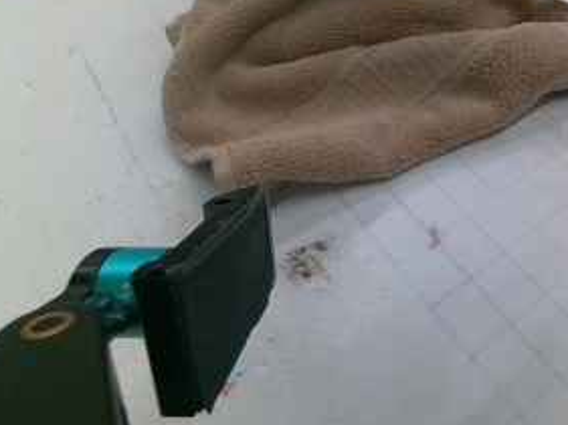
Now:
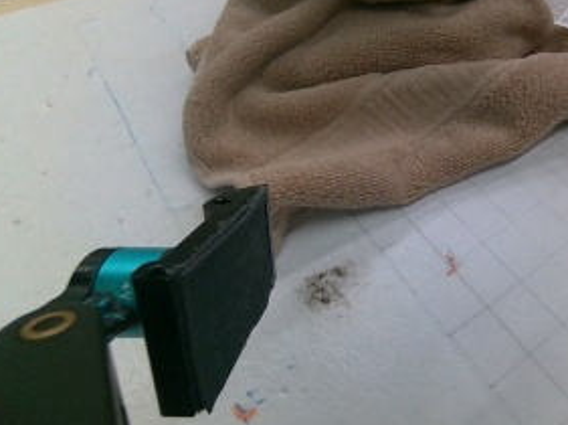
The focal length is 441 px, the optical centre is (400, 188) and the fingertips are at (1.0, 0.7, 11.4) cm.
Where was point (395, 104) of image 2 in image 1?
[378, 77]
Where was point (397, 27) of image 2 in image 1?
out of view
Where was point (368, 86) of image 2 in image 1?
[351, 58]
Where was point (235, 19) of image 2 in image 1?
out of view
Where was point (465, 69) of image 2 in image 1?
[449, 40]
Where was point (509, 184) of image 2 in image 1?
[494, 157]
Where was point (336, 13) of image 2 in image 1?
out of view
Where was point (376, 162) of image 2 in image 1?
[358, 136]
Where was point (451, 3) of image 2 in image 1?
out of view
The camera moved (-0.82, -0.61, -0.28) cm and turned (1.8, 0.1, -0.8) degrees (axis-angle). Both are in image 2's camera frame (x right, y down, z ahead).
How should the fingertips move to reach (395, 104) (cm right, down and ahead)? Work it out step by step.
Match in image 1: (378, 77)
Lens distortion: small
Corrected for the turn = (378, 77) rotated by (-1.8, -0.1, 0.8) degrees = (379, 91)
Shift in x = 379 - 395 = -16 px
Pixels from centre = 379 - 400 = -21 px
Depth = (focal length × move right - pixels from centre × move ahead) / shift = (441 × (-0.82) - (-21) × (-0.28)) / (-16) = (-361.62 - 5.88) / (-16) = -367.5 / (-16) = 23.0 cm
Right of the camera = (x - centre x) × depth / focal length = (395 - 400) × 23.0 / 441 = -0.3 cm
Down from the camera = (y - centre y) × depth / focal length = (104 - 188) × 23.0 / 441 = -4.4 cm
Offset = (right, down, depth) - fingertips = (-0.3, -4.4, 23.0) - (1.0, 0.7, 11.4) = (-1.3, -5.1, 11.6) cm
Between the fingers? no
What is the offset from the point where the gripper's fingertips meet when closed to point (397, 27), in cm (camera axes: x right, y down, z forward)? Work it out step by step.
Match in image 1: out of view, so can't triangulate
Estimated depth ≈ 23.4 cm
Right of the camera = (x - centre x) × depth / focal length = (397 - 400) × 23.4 / 441 = -0.2 cm
Down from the camera = (y - centre y) × depth / focal length = (27 - 188) × 23.4 / 441 = -8.5 cm
Offset = (right, down, depth) - fingertips = (-0.2, -8.5, 23.4) - (1.0, 0.7, 11.4) = (-1.2, -9.2, 12.0) cm
Between the fingers? no
